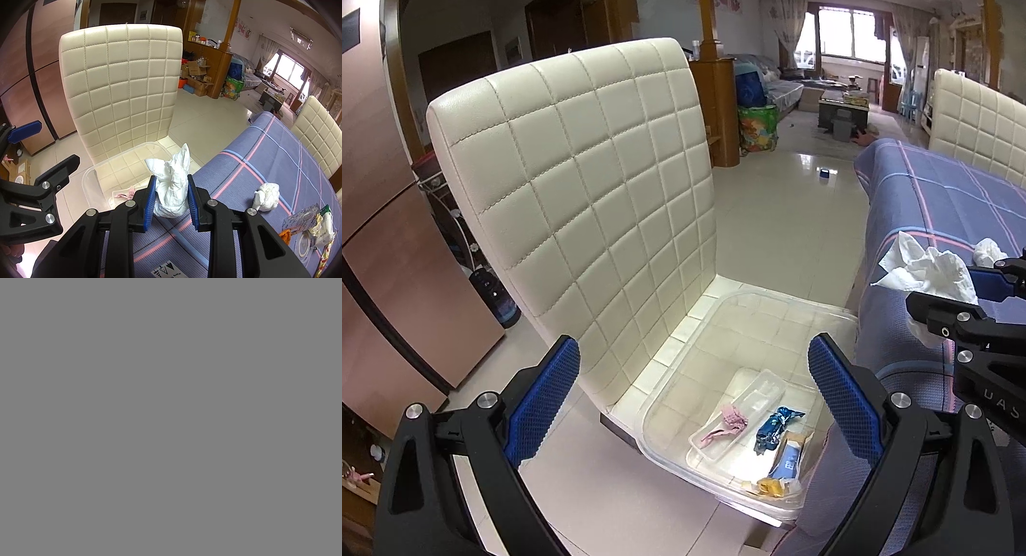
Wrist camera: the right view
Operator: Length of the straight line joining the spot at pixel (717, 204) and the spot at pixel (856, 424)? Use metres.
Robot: around 1.821 m
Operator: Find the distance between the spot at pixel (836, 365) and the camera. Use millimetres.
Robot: around 85 mm
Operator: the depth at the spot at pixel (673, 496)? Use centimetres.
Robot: around 68.6 cm
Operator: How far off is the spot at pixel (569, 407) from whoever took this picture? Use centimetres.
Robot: around 93.6 cm
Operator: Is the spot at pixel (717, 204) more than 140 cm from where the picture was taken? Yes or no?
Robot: yes
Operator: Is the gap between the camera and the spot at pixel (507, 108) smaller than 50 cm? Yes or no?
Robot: yes
